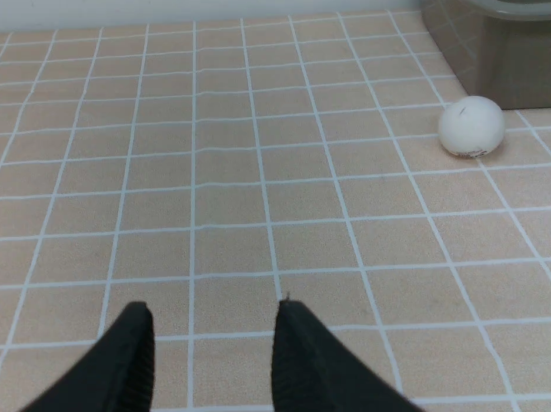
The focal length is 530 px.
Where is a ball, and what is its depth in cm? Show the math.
Location: (471, 126)
Edges: (471, 95), (471, 156)
Size in pixels = 156 - 95 = 61 px
Physical size ≈ 4.0 cm
Distance = focal length · physical size / size in pixels = 530 · 4.0 / 61 = 34.8 cm
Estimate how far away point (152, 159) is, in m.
0.379
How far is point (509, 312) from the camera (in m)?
0.271
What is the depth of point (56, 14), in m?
0.557
